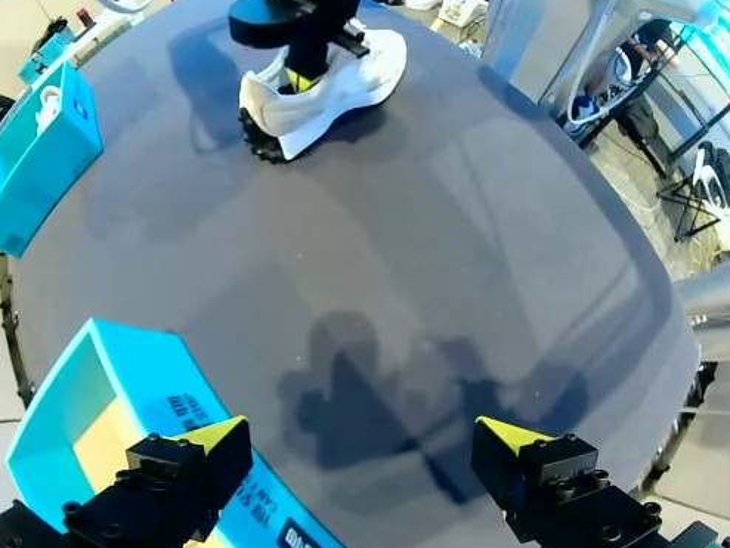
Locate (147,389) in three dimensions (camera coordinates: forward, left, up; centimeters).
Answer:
(19.2, 17.5, -8.7)

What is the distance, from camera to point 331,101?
34.5 cm

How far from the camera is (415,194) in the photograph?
366mm

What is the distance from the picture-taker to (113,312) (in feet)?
1.038

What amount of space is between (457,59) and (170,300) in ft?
1.932

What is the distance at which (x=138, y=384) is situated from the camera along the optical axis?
0.606 feet

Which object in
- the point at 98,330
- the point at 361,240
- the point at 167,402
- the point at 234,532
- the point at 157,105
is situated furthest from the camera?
the point at 157,105

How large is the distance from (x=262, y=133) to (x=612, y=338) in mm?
530

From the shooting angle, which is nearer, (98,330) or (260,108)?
(98,330)

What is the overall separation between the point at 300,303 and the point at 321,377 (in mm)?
81

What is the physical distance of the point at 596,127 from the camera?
973 mm

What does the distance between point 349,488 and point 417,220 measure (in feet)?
1.012

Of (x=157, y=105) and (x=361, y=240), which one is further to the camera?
(x=157, y=105)

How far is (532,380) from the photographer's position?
0.310 m

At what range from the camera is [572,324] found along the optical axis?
0.329 metres

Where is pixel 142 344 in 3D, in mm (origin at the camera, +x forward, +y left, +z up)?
(228, 204, -60)

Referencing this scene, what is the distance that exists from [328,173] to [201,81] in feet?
1.115

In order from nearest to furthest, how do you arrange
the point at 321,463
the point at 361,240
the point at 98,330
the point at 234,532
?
the point at 234,532, the point at 98,330, the point at 321,463, the point at 361,240

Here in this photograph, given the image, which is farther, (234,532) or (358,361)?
(358,361)

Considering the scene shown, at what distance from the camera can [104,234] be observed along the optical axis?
1.138 ft

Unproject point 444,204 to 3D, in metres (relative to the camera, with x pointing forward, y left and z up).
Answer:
(0.363, -0.095, 0.085)

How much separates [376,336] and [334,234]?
122 mm

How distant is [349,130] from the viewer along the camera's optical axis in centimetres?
39.1
